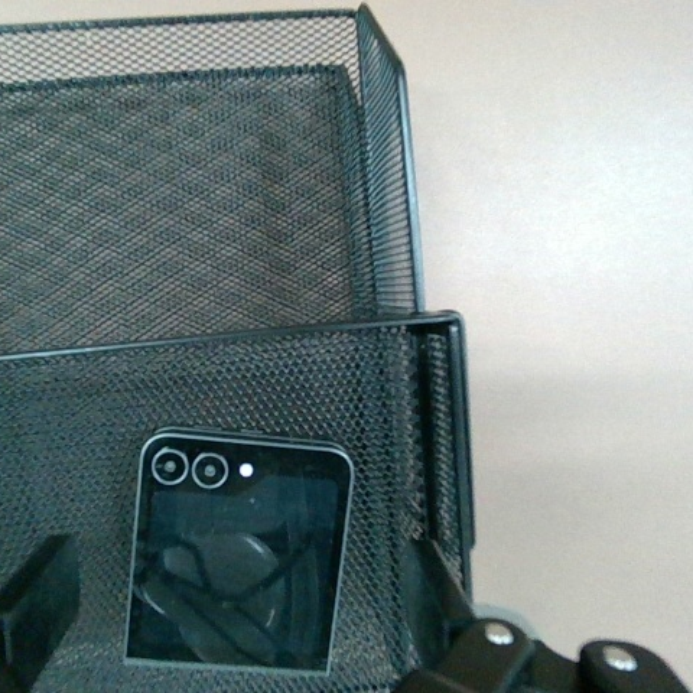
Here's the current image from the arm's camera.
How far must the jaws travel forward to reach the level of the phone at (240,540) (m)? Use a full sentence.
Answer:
Projected onto the approach axis, the distance from the fingertips to the phone at (240,540) comes to 0.021 m.
